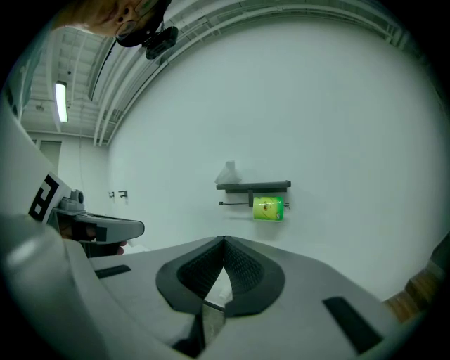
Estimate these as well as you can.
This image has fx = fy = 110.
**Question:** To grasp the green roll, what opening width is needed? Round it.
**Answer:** around 4 inches

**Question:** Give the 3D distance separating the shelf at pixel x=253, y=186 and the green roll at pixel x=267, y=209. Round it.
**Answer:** around 4 inches

